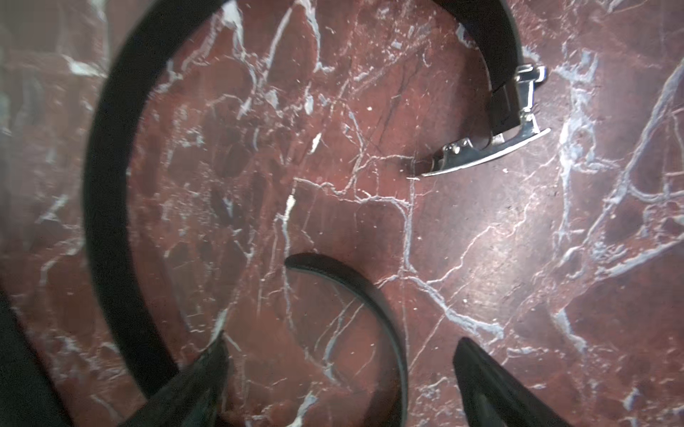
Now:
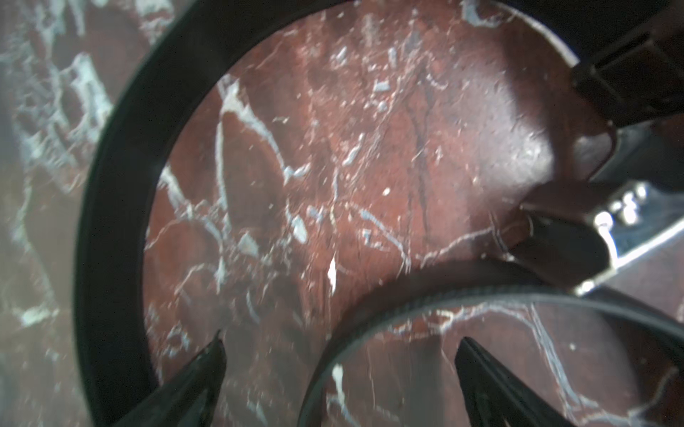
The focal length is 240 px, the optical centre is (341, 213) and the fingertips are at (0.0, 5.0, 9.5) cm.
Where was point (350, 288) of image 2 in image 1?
[322, 155]
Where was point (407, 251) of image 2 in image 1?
[363, 148]
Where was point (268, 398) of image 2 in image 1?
[240, 200]
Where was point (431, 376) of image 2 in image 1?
[342, 226]
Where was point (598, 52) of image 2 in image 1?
[497, 87]
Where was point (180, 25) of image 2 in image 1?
out of view
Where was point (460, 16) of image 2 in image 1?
[455, 30]
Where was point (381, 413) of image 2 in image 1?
[305, 235]
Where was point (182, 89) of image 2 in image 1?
out of view
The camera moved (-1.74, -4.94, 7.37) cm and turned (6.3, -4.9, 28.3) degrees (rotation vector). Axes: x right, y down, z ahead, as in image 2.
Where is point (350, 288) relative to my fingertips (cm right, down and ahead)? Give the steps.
Match in image 1: (322, 155)
Lens distortion: small, but non-square pixels can throw off triangulation
Depth ~ 12.0 cm
Right of the camera ~ 0.4 cm
Down from the camera ~ 3.5 cm
From the fingertips = (right, down, depth) - fingertips = (0.4, 3.5, 12.0) - (0.0, 5.0, 9.5) = (0.4, -1.5, 2.5) cm
Would closing now pinch that exact spot? no
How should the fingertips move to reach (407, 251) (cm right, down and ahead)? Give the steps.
Match in image 1: (363, 148)
Lens distortion: small, but non-square pixels can throw off triangulation
Depth ~ 11.2 cm
Right of the camera = (x - centre x) * depth / focal length = (407 - 341) * 11.2 / 240 = 3.1 cm
Down from the camera = (y - centre y) * depth / focal length = (251 - 213) * 11.2 / 240 = 1.8 cm
From the fingertips = (right, down, depth) - fingertips = (3.1, 1.8, 11.2) - (0.0, 5.0, 9.5) = (3.1, -3.2, 1.7) cm
Would closing now pinch that exact spot? no
